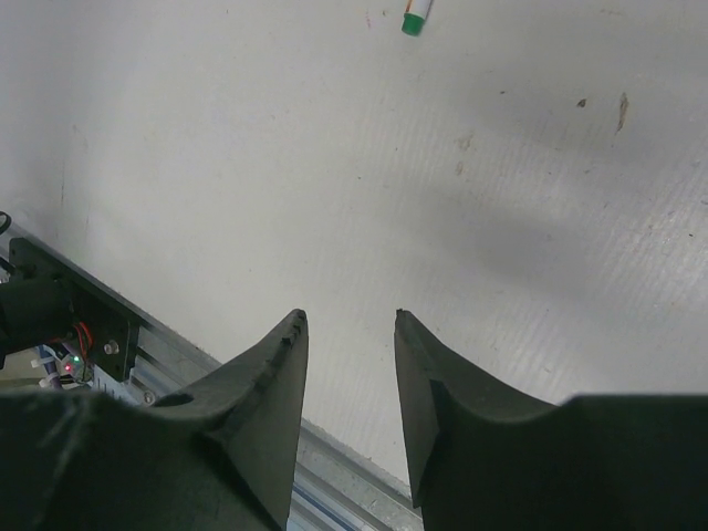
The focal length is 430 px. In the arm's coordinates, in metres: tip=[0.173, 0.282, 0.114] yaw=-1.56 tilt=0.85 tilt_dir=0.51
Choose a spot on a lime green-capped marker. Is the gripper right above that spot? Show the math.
Lime green-capped marker: at (414, 22)
Going straight down, the gripper lands at: (439, 276)
Gap right in the picture ≈ -0.013 m
Gap up in the picture ≈ 0.127 m
Picture right, in the arm's axes = (cos(yaw), sin(yaw)) = (cos(-1.56), sin(-1.56)) = (0.011, -1.000)
Picture up, in the arm's axes = (-sin(yaw), cos(yaw)) = (1.000, 0.011)
Move = gap right × picture right + gap up × picture up = -0.013 × (0.011, -1.000) + 0.127 × (1.000, 0.011) = (0.127, 0.014) m
Target = tip + move = (0.173, 0.282) + (0.127, 0.014) = (0.300, 0.296) m
Distance to move = √(0.127² + 0.014²) = 0.128 m
Lined up (within 0.02 m)? 0.128 ≥ 0.02, so no
